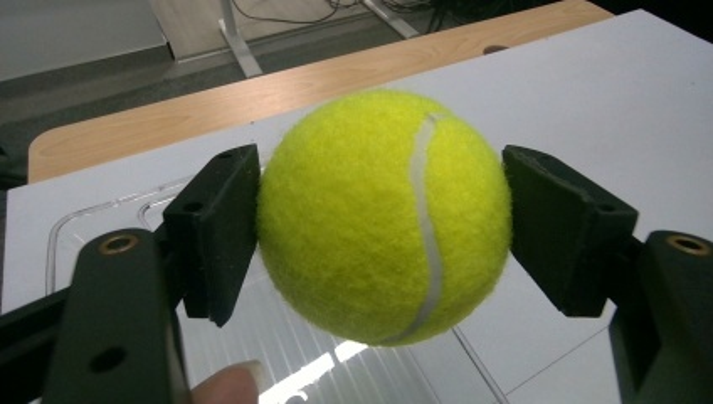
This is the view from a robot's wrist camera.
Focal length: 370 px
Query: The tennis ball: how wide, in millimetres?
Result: 68
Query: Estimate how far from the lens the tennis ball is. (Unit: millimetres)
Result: 81
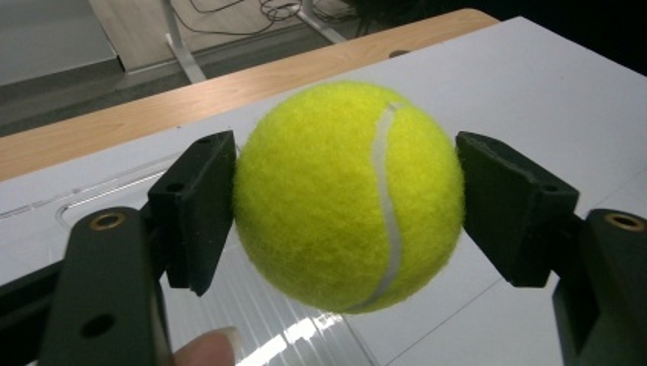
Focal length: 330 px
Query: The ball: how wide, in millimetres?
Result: 66
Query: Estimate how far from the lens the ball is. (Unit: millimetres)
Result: 81
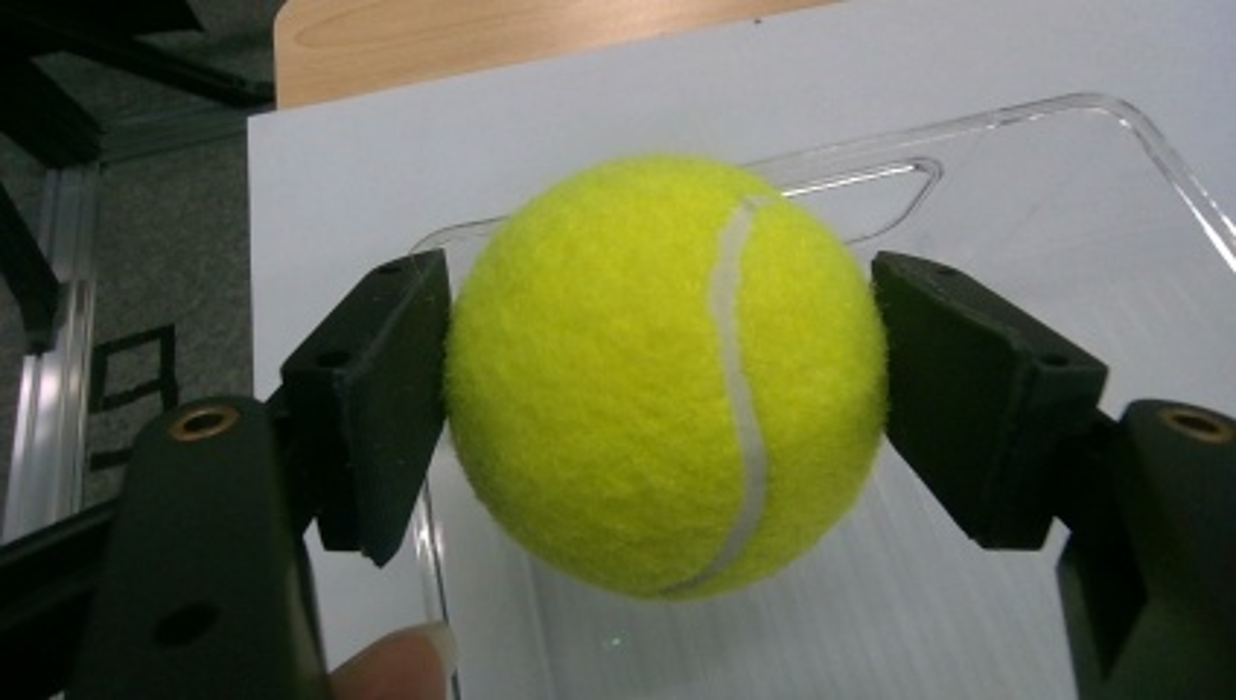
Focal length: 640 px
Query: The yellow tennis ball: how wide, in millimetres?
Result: 67
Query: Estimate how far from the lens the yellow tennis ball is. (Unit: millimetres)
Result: 82
